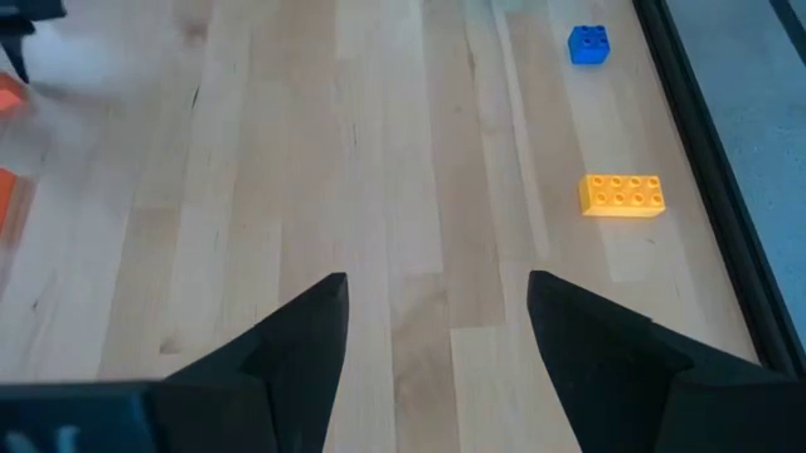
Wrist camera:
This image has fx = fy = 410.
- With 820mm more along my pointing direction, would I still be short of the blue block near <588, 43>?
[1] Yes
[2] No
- [2]
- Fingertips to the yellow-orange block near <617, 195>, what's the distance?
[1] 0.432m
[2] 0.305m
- [2]
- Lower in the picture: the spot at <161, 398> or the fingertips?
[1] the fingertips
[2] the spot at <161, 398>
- [2]
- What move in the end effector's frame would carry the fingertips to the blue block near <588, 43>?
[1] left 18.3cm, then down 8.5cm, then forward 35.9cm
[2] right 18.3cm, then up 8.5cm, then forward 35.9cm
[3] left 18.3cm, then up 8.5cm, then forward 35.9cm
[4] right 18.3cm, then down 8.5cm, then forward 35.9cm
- [2]
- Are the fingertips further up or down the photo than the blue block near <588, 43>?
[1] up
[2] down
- [2]
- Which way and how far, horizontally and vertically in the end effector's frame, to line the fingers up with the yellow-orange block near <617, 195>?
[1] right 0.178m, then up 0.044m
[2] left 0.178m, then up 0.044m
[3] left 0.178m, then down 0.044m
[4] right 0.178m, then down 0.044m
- [4]
